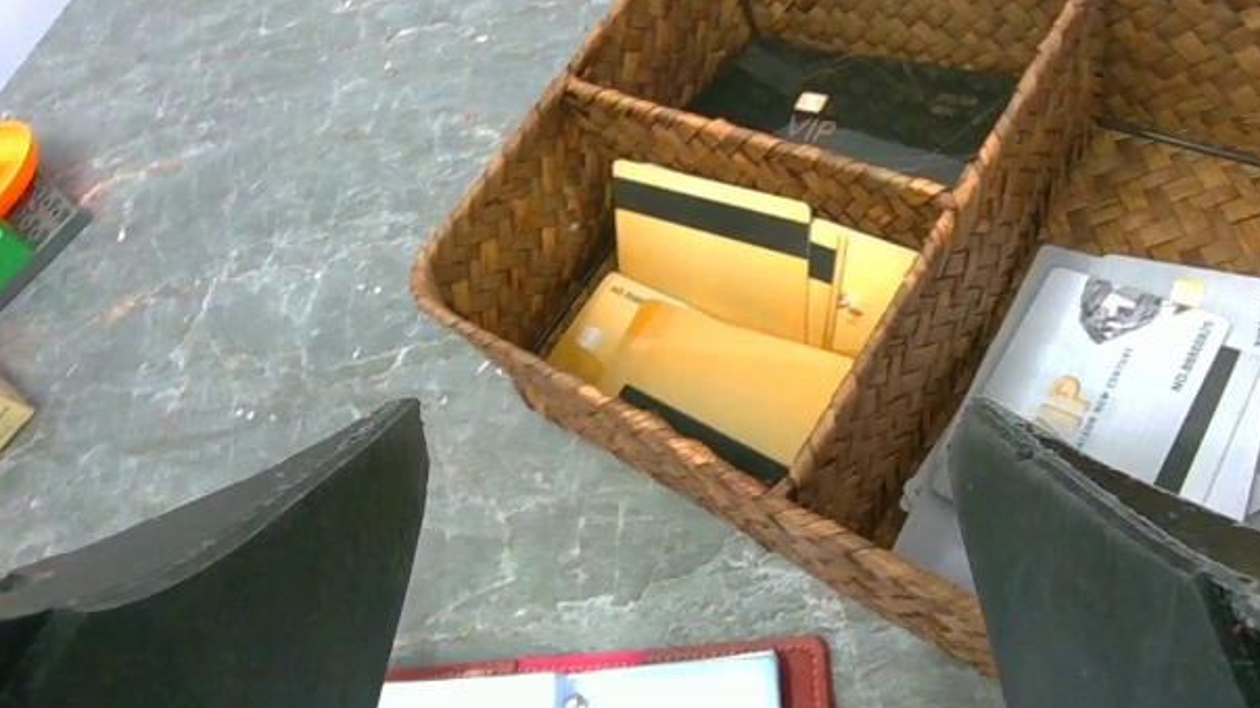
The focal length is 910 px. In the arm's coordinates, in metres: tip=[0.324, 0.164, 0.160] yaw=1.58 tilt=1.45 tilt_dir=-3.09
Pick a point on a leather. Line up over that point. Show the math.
Leather: pixel (803, 661)
Going straight down, the gripper lands at: (854, 621)
Gap right in the picture ≈ -0.015 m
Gap up in the picture ≈ -0.010 m
Picture right, in the arm's axes = (cos(yaw), sin(yaw)) = (cos(1.58), sin(1.58)) = (-0.009, 1.000)
Picture up, in the arm's axes = (-sin(yaw), cos(yaw)) = (-1.000, -0.009)
Move = gap right × picture right + gap up × picture up = -0.015 × (-0.009, 1.000) + (-0.010) × (-1.000, -0.009) = (0.010, -0.015) m
Goal = tip + move = (0.324, 0.164) + (0.010, -0.015) = (0.334, 0.149) m
Length of the move = √(0.010² + (-0.015)²) = 0.018 m
Lined up to begin with (within 0.02 m)? 0.018 < 0.02, so yes
